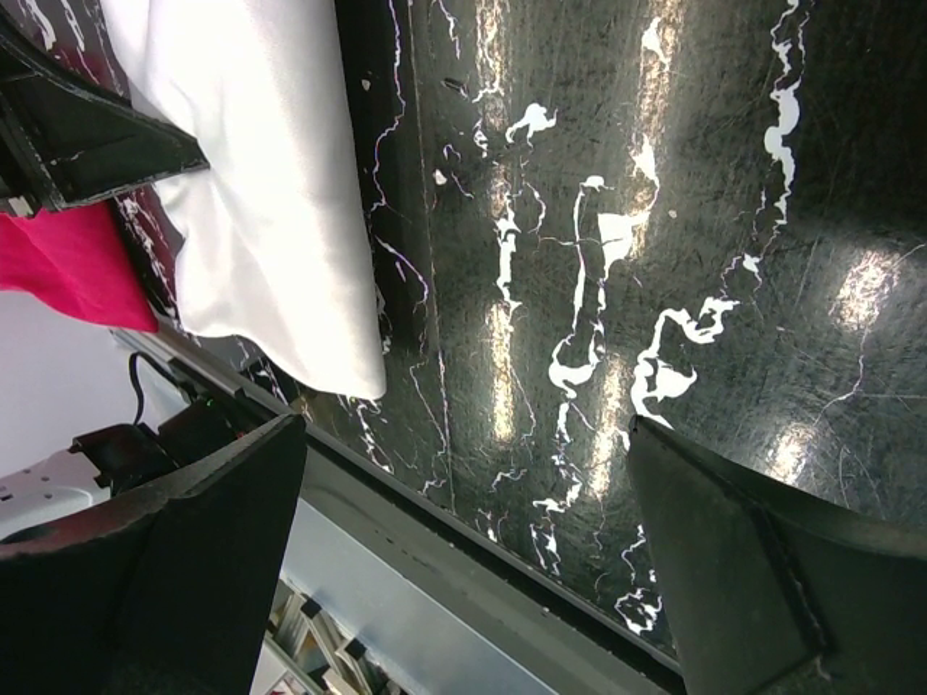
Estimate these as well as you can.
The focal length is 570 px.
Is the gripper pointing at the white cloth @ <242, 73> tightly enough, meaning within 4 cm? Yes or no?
no

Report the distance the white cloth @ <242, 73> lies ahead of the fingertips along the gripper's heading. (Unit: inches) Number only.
5.6

